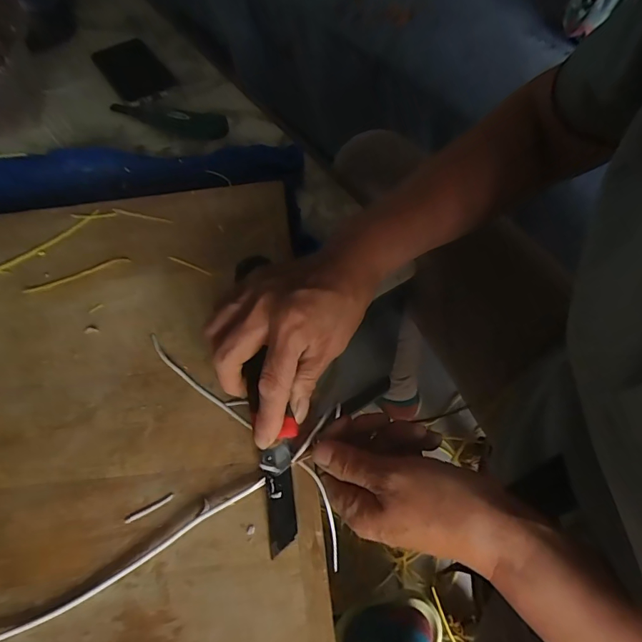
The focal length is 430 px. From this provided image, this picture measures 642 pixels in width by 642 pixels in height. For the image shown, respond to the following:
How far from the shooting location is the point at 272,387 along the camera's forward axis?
24.7 cm

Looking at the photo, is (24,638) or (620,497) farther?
(24,638)

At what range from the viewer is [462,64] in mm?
626

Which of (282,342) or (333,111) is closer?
(282,342)

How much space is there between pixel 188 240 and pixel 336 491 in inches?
9.88

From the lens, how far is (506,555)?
210 millimetres

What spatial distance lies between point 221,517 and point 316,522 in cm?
5.7

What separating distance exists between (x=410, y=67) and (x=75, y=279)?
2.163ft

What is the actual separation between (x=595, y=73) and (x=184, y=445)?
0.336 meters

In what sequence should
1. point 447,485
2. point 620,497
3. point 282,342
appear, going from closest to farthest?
point 620,497 < point 447,485 < point 282,342

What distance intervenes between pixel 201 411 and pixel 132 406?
0.051 meters

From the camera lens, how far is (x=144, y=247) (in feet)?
1.253

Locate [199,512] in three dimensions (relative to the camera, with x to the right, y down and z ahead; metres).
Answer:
(-0.074, 0.116, 0.258)

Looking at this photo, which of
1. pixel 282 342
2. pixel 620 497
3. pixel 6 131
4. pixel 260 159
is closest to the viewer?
pixel 620 497

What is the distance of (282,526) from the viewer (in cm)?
24.9

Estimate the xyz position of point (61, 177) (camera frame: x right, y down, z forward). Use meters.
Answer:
(-0.298, -0.165, 0.489)

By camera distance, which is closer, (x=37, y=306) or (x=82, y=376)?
(x=82, y=376)

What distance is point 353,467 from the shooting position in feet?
0.814

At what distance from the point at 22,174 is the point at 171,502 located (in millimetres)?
455

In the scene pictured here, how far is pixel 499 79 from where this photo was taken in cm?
62.9

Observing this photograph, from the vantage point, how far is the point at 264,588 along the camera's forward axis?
0.237 meters

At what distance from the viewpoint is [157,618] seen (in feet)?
0.763

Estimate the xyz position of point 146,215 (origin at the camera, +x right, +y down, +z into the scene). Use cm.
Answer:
(-16.6, -10.0, 40.3)
